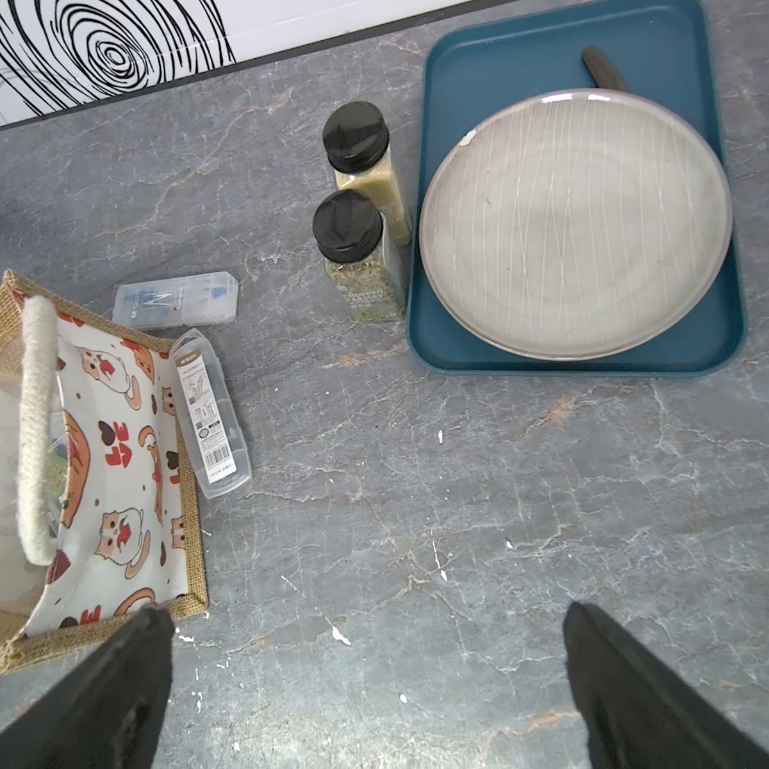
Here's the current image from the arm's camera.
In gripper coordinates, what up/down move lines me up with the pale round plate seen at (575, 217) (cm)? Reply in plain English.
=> In the gripper's frame, the vertical correction needed to align with the pale round plate seen at (575, 217) is 4.7 cm up.
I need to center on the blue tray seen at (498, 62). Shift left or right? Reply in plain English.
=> In this image, the blue tray seen at (498, 62) sits on the gripper's right.
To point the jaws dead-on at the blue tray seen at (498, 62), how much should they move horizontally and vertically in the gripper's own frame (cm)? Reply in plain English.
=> To line the gripper up with the blue tray seen at (498, 62) in its own frame, it should move 11.1 cm right and 15.5 cm up.
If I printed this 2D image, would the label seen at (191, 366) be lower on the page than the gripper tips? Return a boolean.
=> False.
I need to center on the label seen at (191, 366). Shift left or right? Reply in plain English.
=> In this image, the label seen at (191, 366) sits on the gripper's left.
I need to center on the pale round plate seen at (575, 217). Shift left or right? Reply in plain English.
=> In this image, the pale round plate seen at (575, 217) sits on the gripper's right.
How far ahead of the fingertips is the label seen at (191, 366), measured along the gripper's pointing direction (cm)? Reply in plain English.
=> In the pointing direction, the distance still to close between the jaws and the label seen at (191, 366) is 28.5 cm.
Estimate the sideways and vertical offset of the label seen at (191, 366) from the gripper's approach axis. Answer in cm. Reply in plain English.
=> To center the label seen at (191, 366) on the tool axis, the gripper moves 16.2 cm left and 7.1 cm down.
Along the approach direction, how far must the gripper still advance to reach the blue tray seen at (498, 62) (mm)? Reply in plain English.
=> Along the gripper's pointing direction, the blue tray seen at (498, 62) lies ahead of the fingertips by 398 mm.
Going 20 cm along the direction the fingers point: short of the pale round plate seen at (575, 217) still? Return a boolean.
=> true
